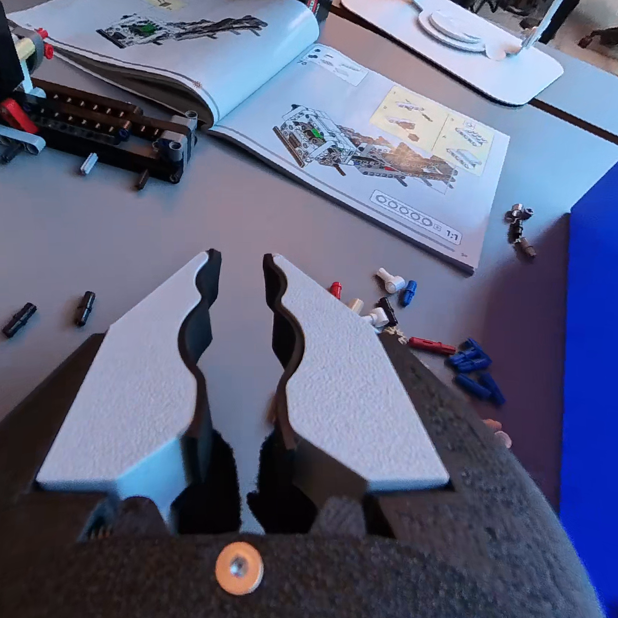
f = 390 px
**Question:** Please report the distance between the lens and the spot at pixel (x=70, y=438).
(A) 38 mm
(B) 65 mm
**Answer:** (B)

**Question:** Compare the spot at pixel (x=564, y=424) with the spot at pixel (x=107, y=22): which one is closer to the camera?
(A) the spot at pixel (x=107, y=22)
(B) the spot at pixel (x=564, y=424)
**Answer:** (B)

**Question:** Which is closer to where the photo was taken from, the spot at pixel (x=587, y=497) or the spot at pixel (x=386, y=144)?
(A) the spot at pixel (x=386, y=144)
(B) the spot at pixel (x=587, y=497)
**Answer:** (B)

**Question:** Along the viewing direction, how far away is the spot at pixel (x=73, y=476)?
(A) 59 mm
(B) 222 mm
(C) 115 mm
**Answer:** (A)

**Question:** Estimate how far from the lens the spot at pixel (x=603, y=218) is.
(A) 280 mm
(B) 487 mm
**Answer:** (A)

